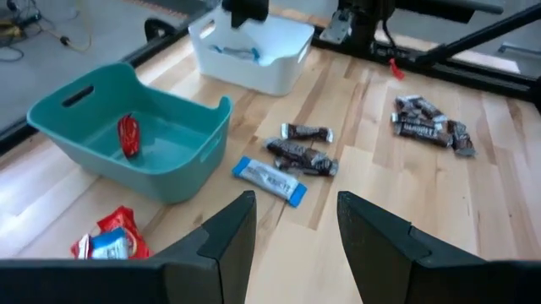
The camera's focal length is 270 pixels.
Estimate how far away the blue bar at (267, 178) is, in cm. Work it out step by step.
Actual size ≈ 9.4 cm
Edge pixels: (238, 163), (302, 196)
Size in the image = sqrt((302 - 238)^2 + (196 - 163)^2) = 72 px
Distance = focal length * actual size / size in the image = 270 * 9.4 / 72 = 35.2 cm
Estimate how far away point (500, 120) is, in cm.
48.0
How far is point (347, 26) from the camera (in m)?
0.644
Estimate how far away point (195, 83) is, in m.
0.488
